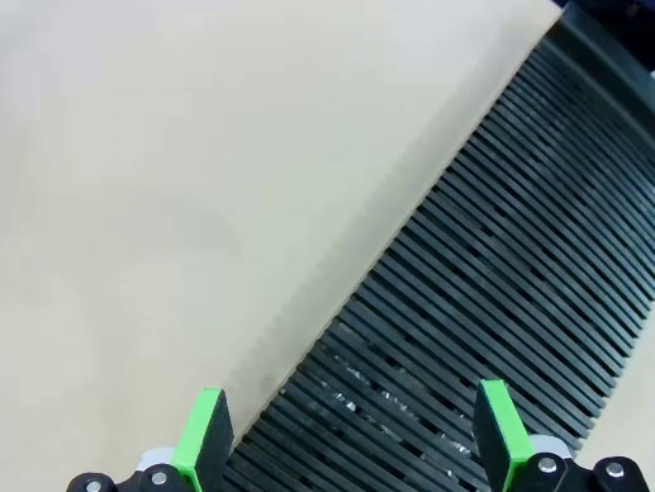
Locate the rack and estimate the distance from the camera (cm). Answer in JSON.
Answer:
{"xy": [536, 268], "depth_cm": 25.2}

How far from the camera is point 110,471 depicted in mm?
223

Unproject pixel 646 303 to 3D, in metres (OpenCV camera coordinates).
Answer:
(0.219, 0.038, 0.258)

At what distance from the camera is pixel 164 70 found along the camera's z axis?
276 millimetres

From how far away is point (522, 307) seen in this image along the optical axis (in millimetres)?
248

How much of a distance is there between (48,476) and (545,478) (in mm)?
271

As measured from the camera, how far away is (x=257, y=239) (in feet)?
0.855

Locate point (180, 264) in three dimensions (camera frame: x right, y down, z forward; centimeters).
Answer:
(-8.4, 1.0, 25.3)

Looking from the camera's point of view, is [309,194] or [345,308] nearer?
[345,308]

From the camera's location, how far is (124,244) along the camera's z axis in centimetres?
25.1

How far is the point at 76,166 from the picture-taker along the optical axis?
257mm

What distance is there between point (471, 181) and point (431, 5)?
155mm

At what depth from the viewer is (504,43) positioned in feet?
1.019

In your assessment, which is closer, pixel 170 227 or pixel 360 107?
pixel 170 227

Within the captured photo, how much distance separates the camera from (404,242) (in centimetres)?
24.8

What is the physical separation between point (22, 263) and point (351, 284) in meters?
0.206

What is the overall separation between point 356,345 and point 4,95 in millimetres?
299
